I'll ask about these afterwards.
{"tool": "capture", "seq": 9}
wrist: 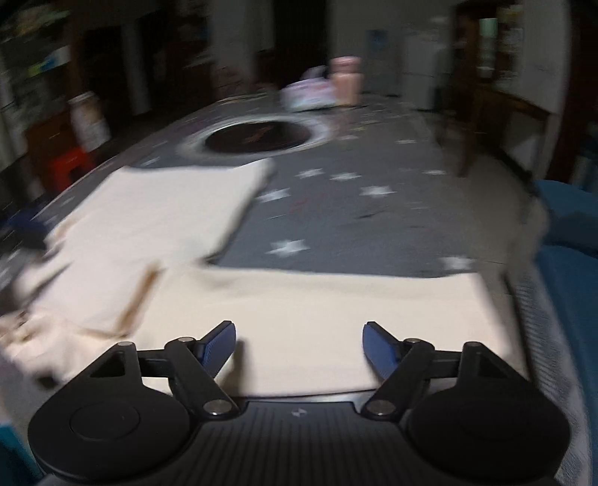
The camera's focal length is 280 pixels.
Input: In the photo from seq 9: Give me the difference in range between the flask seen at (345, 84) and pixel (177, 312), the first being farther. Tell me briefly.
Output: Around 18.3in deeper.
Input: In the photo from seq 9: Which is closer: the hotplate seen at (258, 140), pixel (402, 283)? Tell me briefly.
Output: I'd say pixel (402, 283).
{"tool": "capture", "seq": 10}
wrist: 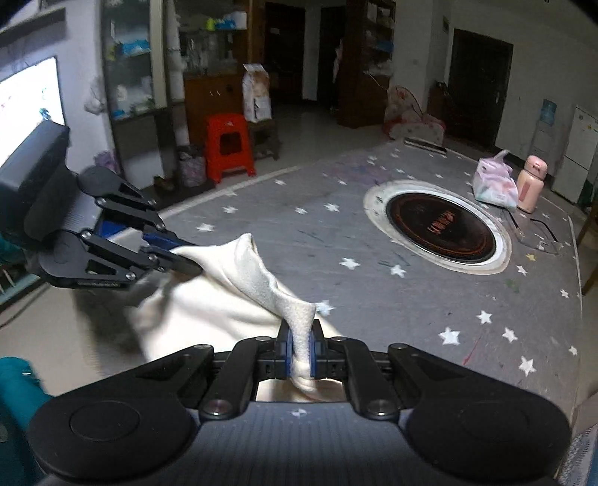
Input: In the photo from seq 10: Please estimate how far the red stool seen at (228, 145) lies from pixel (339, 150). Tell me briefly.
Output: Roughly 49.6in in a straight line.
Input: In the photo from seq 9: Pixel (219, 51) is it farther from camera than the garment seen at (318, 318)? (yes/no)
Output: yes
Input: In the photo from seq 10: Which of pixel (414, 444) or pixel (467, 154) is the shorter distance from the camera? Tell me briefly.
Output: The nearer one is pixel (414, 444).
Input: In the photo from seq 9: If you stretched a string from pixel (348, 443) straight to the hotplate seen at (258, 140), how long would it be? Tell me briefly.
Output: I'd say 20.2in.
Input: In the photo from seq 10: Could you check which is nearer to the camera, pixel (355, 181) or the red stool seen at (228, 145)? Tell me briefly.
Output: Looks like pixel (355, 181).
